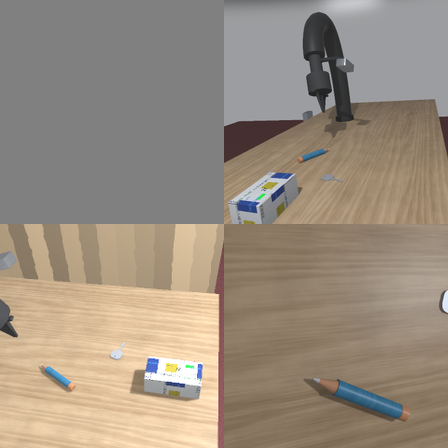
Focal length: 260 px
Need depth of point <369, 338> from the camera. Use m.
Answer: 0.275m.
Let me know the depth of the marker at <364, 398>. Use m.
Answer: I'd estimate 0.258m.
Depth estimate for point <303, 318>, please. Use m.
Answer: Roughly 0.251m from the viewpoint.
